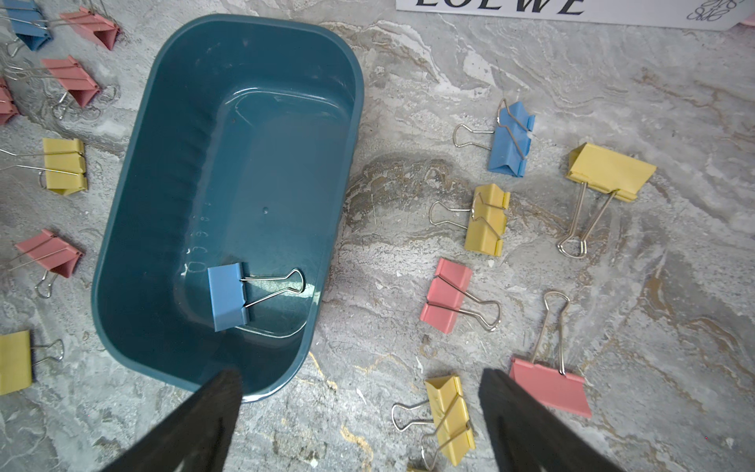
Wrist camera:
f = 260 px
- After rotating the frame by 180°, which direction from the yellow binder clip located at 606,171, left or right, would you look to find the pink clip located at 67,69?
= right
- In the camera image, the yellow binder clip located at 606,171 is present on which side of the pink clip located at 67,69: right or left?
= right
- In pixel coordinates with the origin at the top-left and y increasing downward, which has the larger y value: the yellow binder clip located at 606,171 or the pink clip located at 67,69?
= the yellow binder clip
